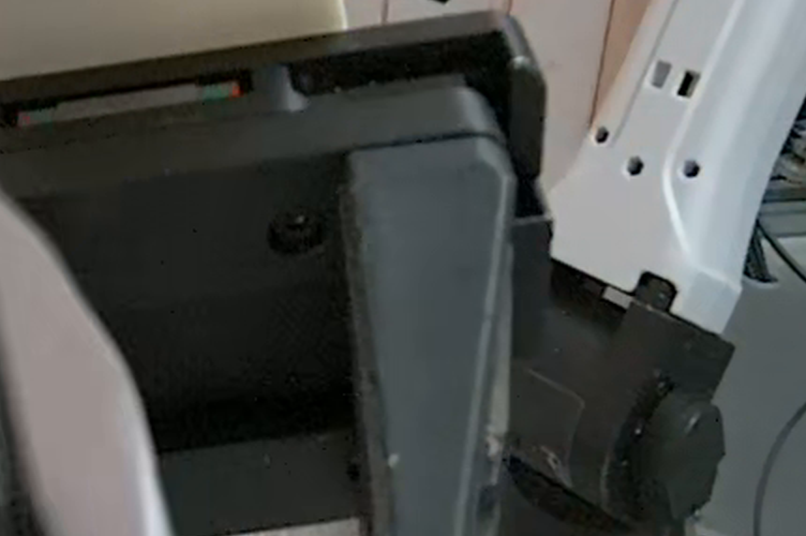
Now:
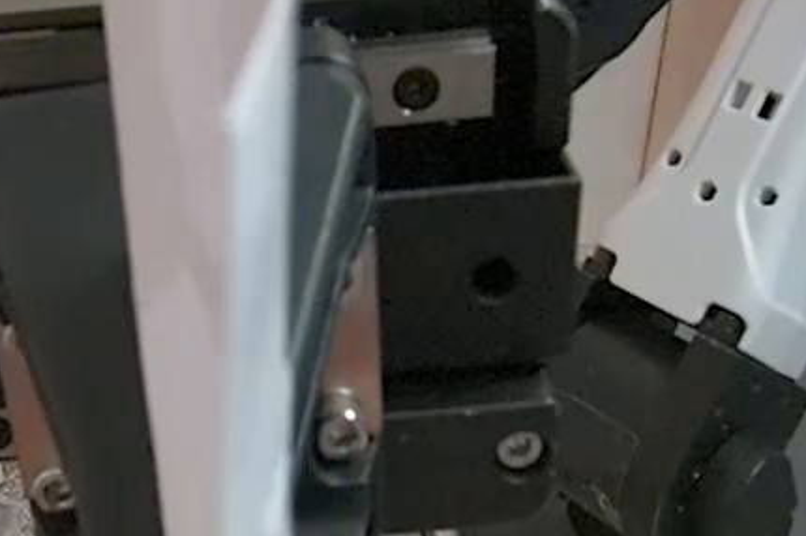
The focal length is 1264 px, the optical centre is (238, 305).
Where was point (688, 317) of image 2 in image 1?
[623, 284]
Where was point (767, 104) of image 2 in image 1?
[686, 82]
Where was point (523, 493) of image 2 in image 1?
moved
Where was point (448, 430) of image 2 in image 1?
moved
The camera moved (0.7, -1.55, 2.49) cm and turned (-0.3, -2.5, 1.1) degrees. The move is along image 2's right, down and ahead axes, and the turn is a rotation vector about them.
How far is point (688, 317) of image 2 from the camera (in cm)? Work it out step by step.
Match in image 1: (623, 284)
Lens distortion: small
With the camera's turn undone = (623, 284) rotated by (0.3, 2.5, -1.1) degrees = (684, 269)
Parallax in y = 269 - 317 = -48 px
Pixels from centre = 269 - 305 = -36 px
Depth = (focal length * move down - pixels from centre * move ahead) / parallax = (1264 * (-1.55) - (-36) * 2.49) / (-48) = (-1959.2 - (-89.64)) / (-48) = -1869.56 / (-48) = 38.9 cm
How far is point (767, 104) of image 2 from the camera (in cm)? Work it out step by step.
Match in image 1: (686, 82)
Lens distortion: small, but non-square pixels can throw off triangulation
Depth: about 38.8 cm
